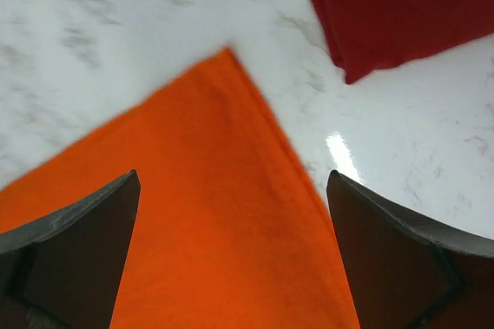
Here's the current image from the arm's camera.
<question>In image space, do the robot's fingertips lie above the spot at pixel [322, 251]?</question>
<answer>yes</answer>
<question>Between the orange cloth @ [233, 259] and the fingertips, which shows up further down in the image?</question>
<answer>the orange cloth @ [233, 259]</answer>
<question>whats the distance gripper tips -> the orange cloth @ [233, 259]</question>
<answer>8.9 inches</answer>
